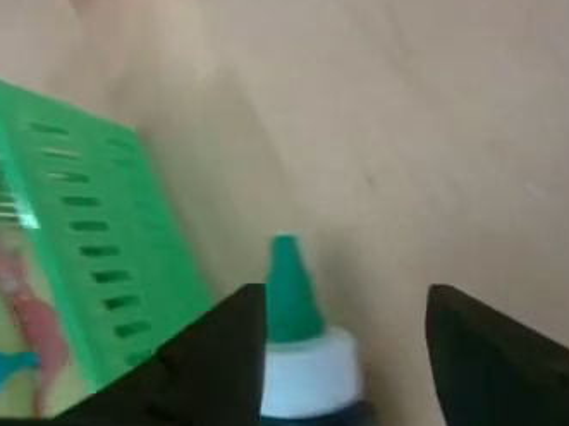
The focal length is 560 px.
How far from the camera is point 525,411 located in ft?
0.22

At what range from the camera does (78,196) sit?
0.456 feet

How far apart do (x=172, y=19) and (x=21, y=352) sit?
0.356 ft

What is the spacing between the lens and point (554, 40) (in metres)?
0.11

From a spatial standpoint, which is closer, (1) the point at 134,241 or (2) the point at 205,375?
(2) the point at 205,375

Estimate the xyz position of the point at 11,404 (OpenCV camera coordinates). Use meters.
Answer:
(-0.075, 0.053, 0.153)

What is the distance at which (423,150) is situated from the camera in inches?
5.13

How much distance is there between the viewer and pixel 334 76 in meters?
0.14

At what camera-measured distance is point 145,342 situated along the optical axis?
0.13m

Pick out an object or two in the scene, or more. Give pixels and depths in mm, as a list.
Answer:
- green basket [33, 225]: 123 mm

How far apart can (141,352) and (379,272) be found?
0.06m

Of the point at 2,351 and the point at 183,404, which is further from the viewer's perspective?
the point at 2,351

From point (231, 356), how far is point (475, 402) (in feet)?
0.12

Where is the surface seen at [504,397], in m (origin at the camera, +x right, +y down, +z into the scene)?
(0.029, 0.025, 0.073)

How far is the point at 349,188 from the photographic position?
0.14m

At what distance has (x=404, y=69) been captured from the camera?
13.2 centimetres

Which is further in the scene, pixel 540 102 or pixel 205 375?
pixel 540 102

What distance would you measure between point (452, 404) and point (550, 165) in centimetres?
5.6
